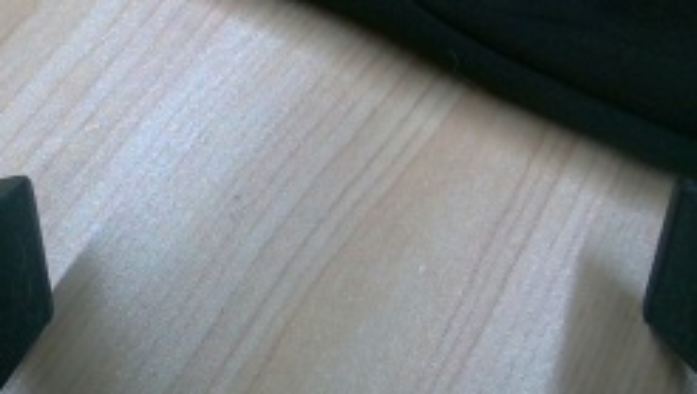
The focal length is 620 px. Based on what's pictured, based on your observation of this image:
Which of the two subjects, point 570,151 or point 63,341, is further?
point 570,151

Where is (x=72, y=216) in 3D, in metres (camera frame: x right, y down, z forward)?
(-0.046, 0.003, 0.099)

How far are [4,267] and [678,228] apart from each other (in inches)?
3.36

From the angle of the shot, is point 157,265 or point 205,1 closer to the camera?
point 157,265

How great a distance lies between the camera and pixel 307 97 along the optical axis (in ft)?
0.367

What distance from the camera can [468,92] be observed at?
115 millimetres

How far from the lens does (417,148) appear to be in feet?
0.359

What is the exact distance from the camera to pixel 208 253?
3.88 inches

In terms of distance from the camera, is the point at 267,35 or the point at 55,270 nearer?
the point at 55,270

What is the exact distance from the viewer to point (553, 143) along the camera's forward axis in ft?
0.369

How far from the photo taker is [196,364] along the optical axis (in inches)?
3.60

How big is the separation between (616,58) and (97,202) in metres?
0.088

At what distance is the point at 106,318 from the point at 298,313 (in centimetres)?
3.0

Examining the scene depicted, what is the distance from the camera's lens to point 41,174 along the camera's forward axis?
0.102 meters

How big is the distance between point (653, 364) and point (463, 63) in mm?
59

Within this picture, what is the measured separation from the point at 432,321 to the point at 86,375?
0.054m

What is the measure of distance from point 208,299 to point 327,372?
22 millimetres

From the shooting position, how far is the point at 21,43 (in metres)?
0.112

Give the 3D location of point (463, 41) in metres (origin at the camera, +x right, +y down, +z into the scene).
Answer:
(0.021, -0.028, 0.114)

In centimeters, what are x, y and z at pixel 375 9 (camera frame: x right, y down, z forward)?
(0.5, -3.5, 11.7)

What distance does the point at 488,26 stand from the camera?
0.347 ft
